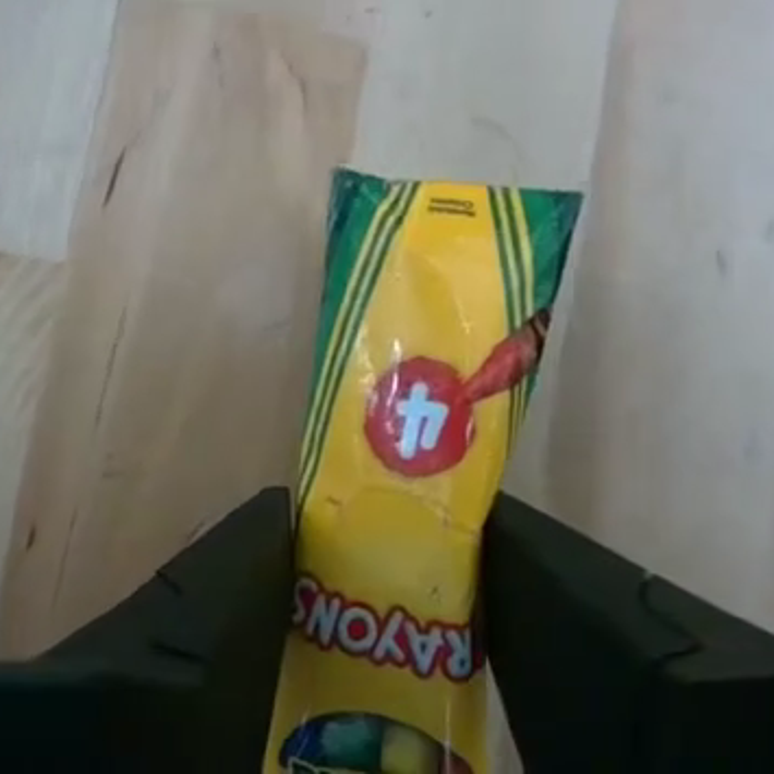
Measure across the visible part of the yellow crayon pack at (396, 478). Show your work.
Physical size ≈ 2.6 cm
Edges: (300, 466), (495, 491)
Apparent size = √((495 - 300)² + (491 - 466)²) = 197 px
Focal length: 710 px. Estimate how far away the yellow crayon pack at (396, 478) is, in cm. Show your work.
Depth = focal length × physical size / apparent size = 710 × 2.6 / 197 = 9.4 cm
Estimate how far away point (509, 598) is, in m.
0.088
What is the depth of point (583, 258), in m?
0.127
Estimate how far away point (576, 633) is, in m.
0.071
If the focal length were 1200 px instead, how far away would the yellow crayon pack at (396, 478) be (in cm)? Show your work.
Depth = focal length × physical size / apparent size = 1200 × 2.6 / 197 = 15.8 cm
